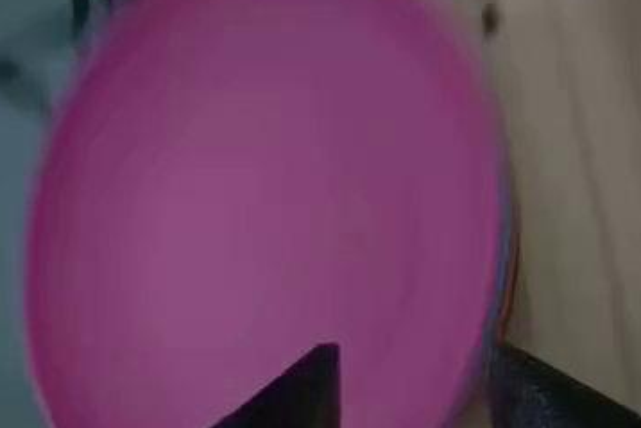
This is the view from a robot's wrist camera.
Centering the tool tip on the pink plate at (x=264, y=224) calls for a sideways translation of 5 cm to the left.
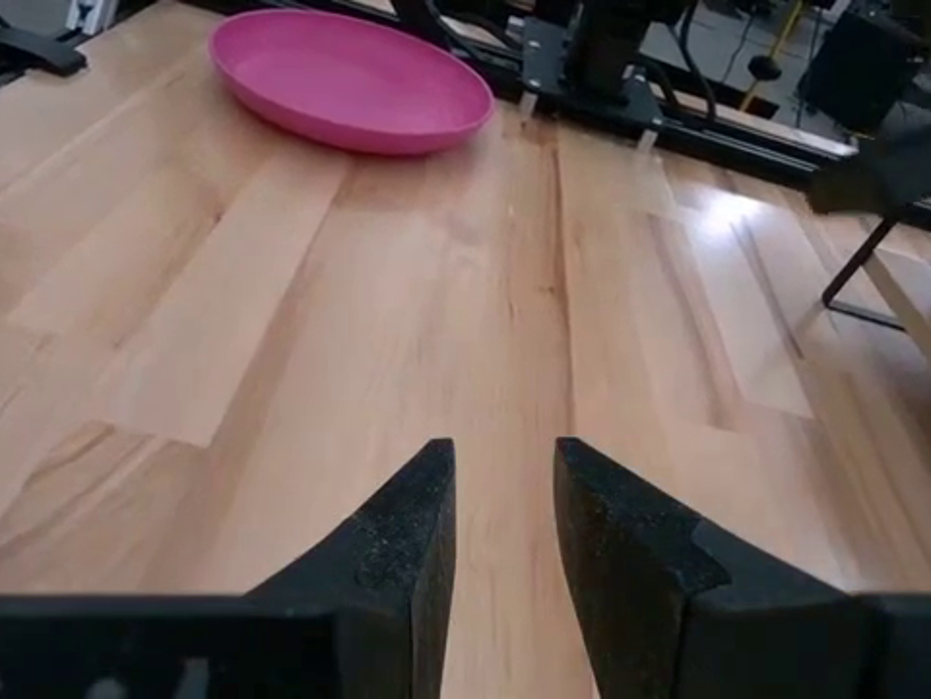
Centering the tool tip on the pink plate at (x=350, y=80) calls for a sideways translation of 9 cm to the left.
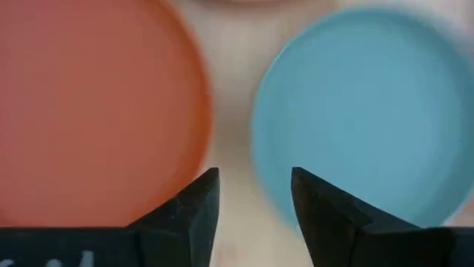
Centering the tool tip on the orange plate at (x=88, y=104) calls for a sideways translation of 12 cm to the left.
